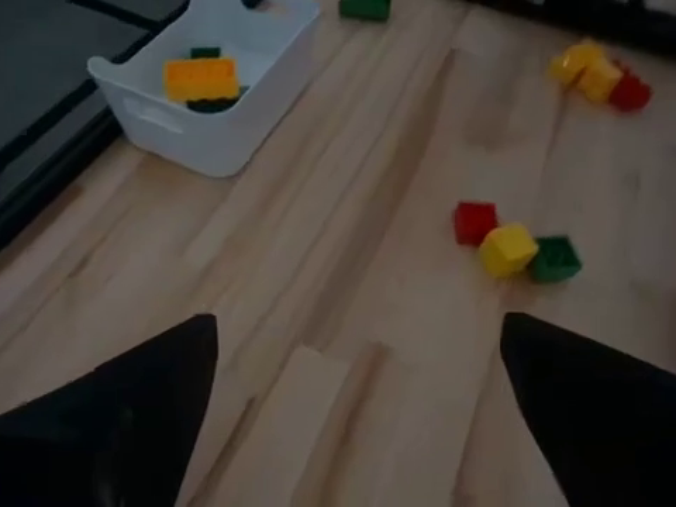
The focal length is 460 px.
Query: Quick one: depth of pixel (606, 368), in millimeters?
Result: 77 millimeters
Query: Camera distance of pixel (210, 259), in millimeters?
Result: 373 millimeters
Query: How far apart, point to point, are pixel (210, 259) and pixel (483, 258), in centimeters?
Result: 22.9 centimeters
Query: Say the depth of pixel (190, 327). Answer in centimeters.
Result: 9.4 centimeters
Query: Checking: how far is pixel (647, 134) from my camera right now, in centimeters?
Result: 50.3 centimeters
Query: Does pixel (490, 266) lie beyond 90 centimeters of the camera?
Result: no
